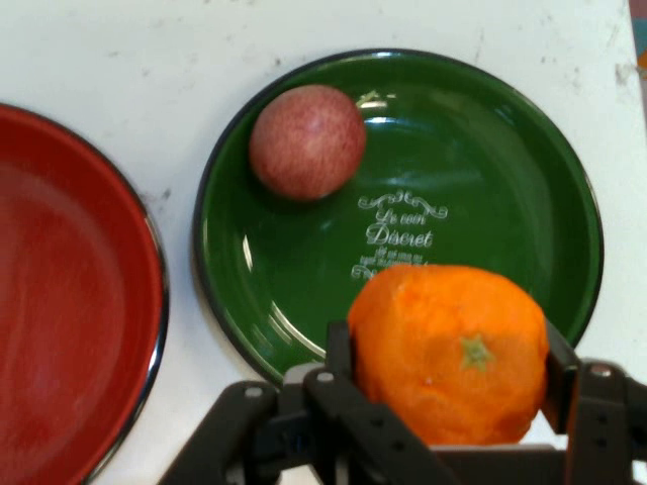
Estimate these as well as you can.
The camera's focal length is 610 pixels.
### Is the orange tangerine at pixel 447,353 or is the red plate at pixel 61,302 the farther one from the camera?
The farther one is the red plate.

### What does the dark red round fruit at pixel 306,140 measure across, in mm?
roughly 64 millimeters

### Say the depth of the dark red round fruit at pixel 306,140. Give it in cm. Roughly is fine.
Around 32 centimeters.

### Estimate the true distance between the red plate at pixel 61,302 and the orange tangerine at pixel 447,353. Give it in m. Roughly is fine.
Best guess: 0.26 meters.

